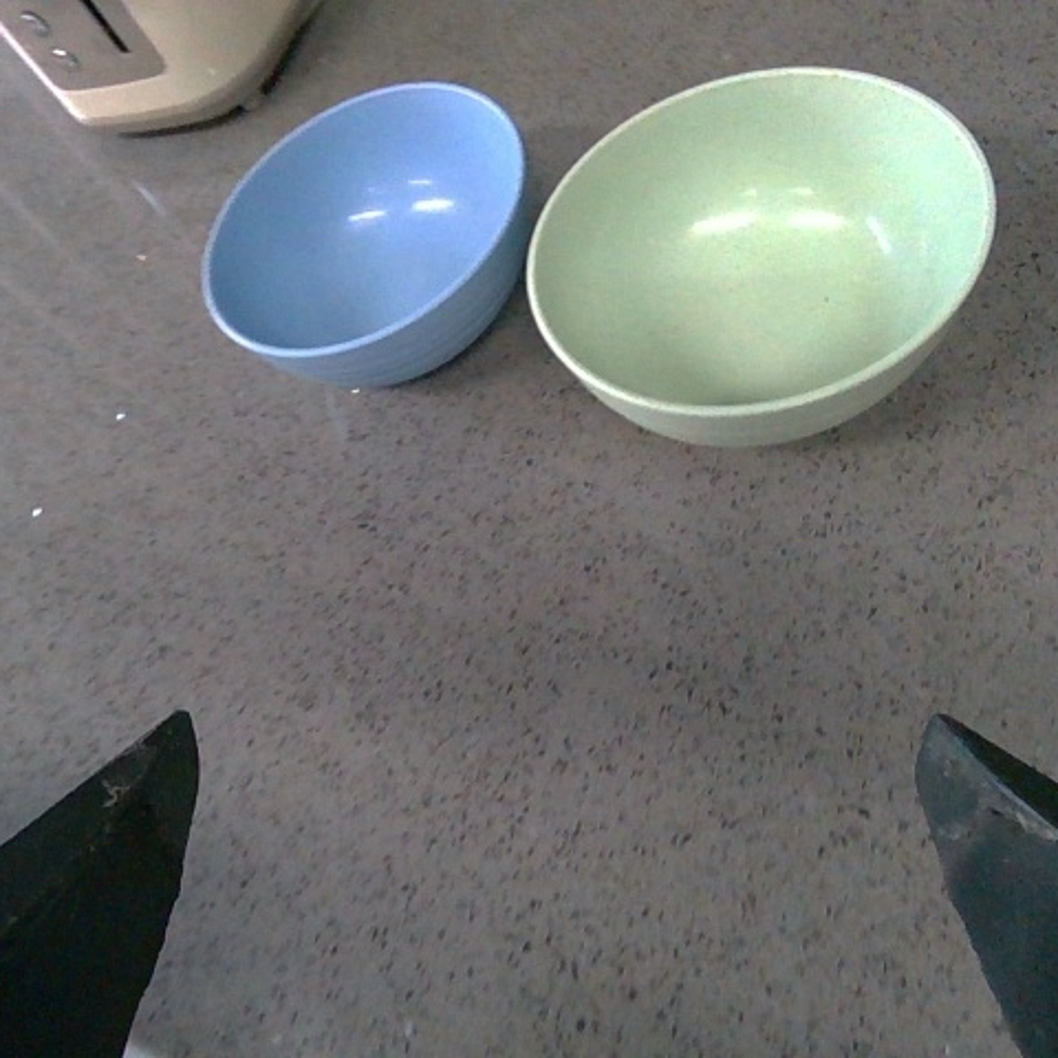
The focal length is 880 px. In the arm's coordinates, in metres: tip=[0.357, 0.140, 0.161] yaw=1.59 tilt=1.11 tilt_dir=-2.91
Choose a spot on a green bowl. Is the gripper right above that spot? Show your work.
Green bowl: pixel (761, 252)
Spot straight below the gripper: (726, 926)
Gap right in the image ≈ 0.045 m
Gap up in the image ≈ 0.219 m
Image right, in the arm's axes = (cos(yaw), sin(yaw)) = (cos(1.59), sin(1.59)) = (-0.019, 1.000)
Image up, in the arm's axes = (-sin(yaw), cos(yaw)) = (-1.000, -0.019)
Move = gap right × image right + gap up × image up = 0.045 × (-0.019, 1.000) + 0.219 × (-1.000, -0.019) = (-0.220, 0.041) m
New position = tip + move = (0.357, 0.140) + (-0.220, 0.041) = (0.137, 0.181) m
Length of the move = √((-0.220)² + 0.041²) = 0.224 m
Lined up (within 0.02 m)? 0.224 ≥ 0.02, so no
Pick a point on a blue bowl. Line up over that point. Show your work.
Blue bowl: pixel (364, 252)
Spot straight below the gripper: (726, 926)
Gap right in the image ≈ -0.113 m
Gap up in the image ≈ 0.272 m
Image right, in the arm's axes = (cos(yaw), sin(yaw)) = (cos(1.59), sin(1.59)) = (-0.019, 1.000)
Image up, in the arm's axes = (-sin(yaw), cos(yaw)) = (-1.000, -0.019)
Move = gap right × image right + gap up × image up = -0.113 × (-0.019, 1.000) + 0.272 × (-1.000, -0.019) = (-0.270, -0.118) m
New position = tip + move = (0.357, 0.140) + (-0.270, -0.118) = (0.087, 0.022) m
Length of the move = √((-0.270)² + (-0.118)²) = 0.295 m
Lined up before the move (within 0.02 m)? 0.295 ≥ 0.02, so no
